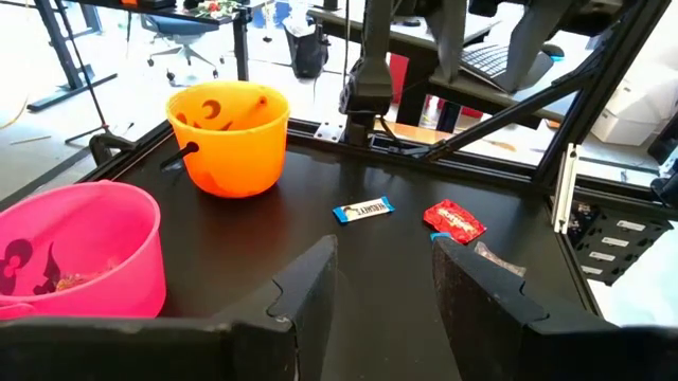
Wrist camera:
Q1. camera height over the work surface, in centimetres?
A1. Approx. 36.3 cm.

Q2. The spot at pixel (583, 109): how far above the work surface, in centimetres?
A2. Approx. 16.4 cm.

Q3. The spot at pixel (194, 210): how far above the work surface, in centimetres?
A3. Approx. 0.0 cm.

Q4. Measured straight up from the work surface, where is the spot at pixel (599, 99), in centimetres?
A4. Approx. 18.5 cm.

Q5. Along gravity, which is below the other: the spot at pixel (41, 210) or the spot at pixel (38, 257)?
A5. The spot at pixel (38, 257).

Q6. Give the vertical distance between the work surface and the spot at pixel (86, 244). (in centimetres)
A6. Approx. 4.8 cm.

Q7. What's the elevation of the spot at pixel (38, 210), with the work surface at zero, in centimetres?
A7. Approx. 10.5 cm.

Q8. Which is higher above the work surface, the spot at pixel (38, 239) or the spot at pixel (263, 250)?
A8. The spot at pixel (38, 239).

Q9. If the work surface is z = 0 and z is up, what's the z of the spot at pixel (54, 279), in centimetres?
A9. Approx. 2.9 cm.

